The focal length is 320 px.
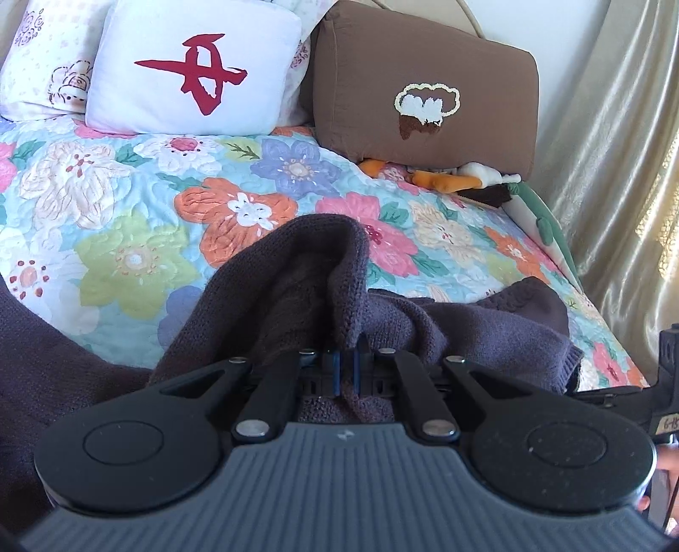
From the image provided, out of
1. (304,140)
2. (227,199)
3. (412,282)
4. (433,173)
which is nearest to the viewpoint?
(227,199)

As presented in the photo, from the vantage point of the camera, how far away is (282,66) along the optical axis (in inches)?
17.32

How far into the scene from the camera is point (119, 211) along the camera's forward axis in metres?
0.265

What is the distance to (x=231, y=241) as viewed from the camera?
1.006 feet

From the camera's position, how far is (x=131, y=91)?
1.074ft

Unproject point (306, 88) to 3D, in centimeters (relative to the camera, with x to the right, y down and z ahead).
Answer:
(-7.5, -34.9, 56.4)

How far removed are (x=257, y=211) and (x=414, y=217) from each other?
290 mm

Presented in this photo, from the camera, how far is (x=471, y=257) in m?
0.515

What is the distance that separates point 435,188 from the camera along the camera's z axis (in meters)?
0.626

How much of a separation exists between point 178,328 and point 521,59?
919mm

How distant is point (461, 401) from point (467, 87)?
2.229ft

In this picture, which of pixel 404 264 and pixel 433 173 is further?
pixel 433 173

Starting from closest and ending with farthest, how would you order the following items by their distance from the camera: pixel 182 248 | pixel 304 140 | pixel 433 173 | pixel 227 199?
pixel 182 248 → pixel 227 199 → pixel 304 140 → pixel 433 173

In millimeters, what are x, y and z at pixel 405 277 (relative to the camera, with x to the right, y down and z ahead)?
(76, 17, 388)

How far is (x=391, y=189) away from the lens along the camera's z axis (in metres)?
0.556

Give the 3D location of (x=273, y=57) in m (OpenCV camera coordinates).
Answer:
(-0.111, -0.327, 0.419)

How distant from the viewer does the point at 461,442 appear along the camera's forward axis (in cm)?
5.6

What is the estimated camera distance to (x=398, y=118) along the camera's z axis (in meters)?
0.549

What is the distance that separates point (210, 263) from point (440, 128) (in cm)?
51.9

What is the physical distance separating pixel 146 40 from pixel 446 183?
61.2cm

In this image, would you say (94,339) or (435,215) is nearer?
(94,339)

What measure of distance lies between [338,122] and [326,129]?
0.091ft

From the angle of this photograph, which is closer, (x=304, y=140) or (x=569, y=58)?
(x=304, y=140)
